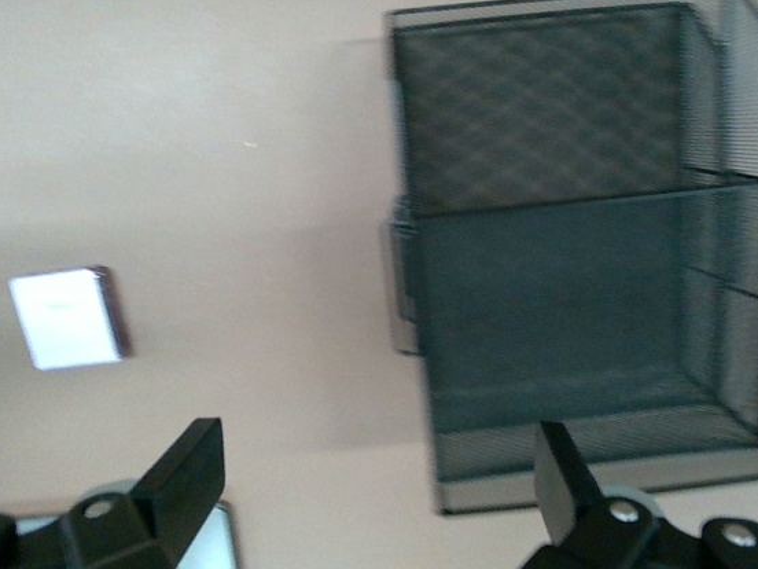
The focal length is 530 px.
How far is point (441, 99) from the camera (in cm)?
44.2
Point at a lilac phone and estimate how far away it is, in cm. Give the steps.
Location: (67, 318)
Endpoints: (22, 331), (119, 306)
Apparent size = √((119 - 22)² + (331 - 306)²) = 100 px
Physical size ≈ 8.4 cm
Depth = focal length · physical size / apparent size = 530 · 8.4 / 100 = 44.5 cm
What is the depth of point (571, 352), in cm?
48.8
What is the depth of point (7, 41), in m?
0.424
